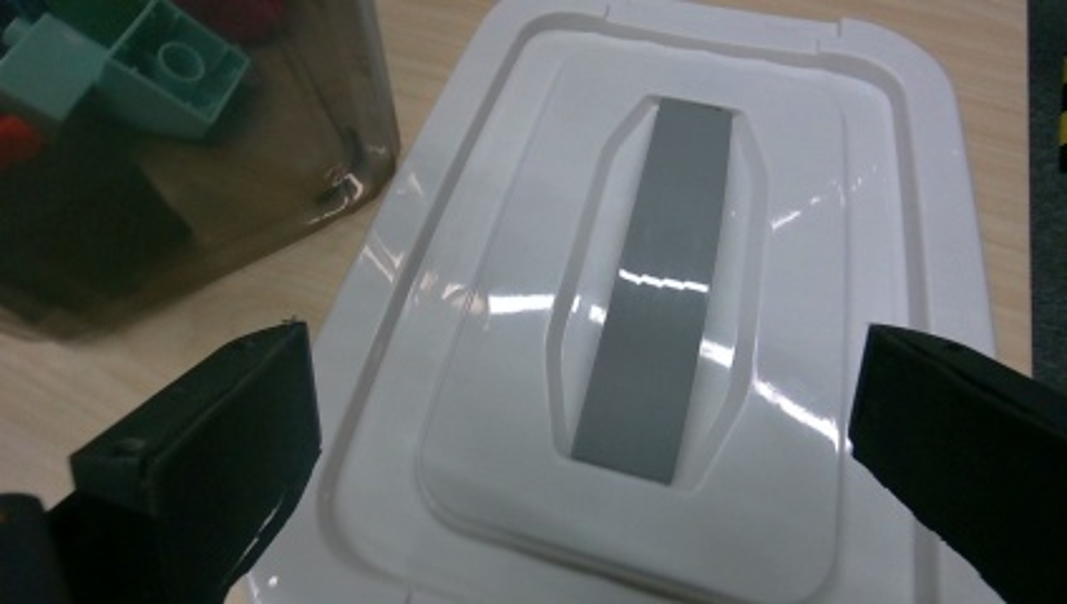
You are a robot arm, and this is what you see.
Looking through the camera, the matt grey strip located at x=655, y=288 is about 0.148 m away.
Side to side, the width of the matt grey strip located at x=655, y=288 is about 0.025 m.
